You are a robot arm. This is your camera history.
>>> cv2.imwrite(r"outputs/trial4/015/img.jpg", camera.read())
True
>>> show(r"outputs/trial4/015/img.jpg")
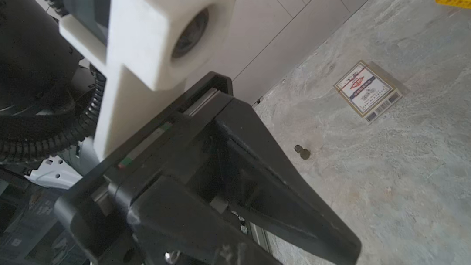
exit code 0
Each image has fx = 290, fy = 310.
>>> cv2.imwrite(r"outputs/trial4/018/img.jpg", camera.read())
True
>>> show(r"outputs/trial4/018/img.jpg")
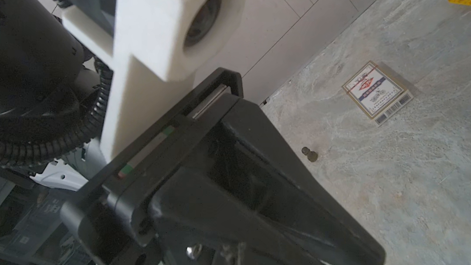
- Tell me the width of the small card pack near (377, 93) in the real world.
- About 8.6 centimetres.
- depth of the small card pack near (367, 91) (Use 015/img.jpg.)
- I'd estimate 43.9 centimetres.
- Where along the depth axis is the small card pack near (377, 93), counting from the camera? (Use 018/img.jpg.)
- Roughly 42.9 centimetres.
